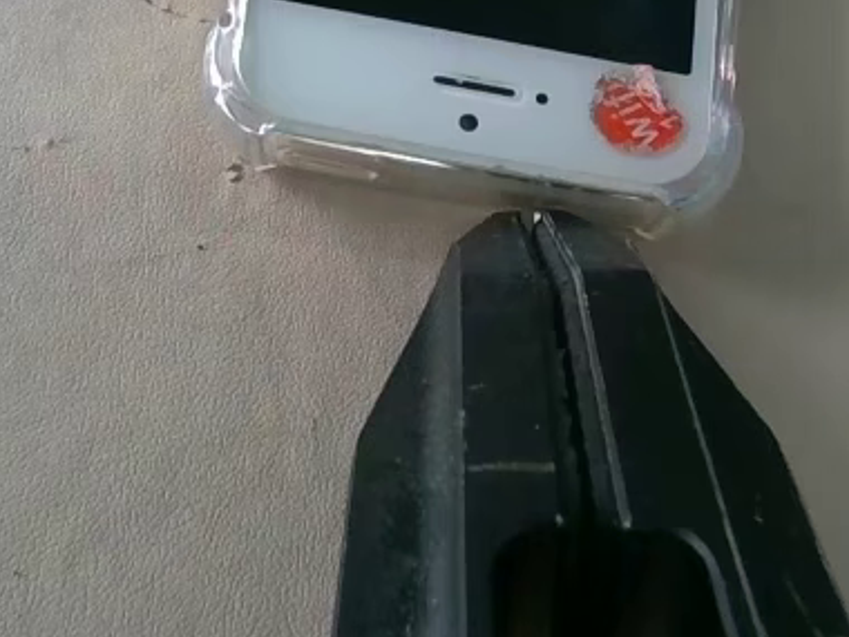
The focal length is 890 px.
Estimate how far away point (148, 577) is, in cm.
8.4
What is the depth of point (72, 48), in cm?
10.7
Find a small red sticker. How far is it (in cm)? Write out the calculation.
Location: (637, 115)
Edges: (605, 75), (661, 153)
Span in the image = sqrt((661 - 605)**2 + (153 - 75)**2) = 96 px
Real span ~ 1.1 cm
Depth = focal length * real span / span in the image = 890 * 1.1 / 96 = 10.2 cm
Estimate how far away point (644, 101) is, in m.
0.10
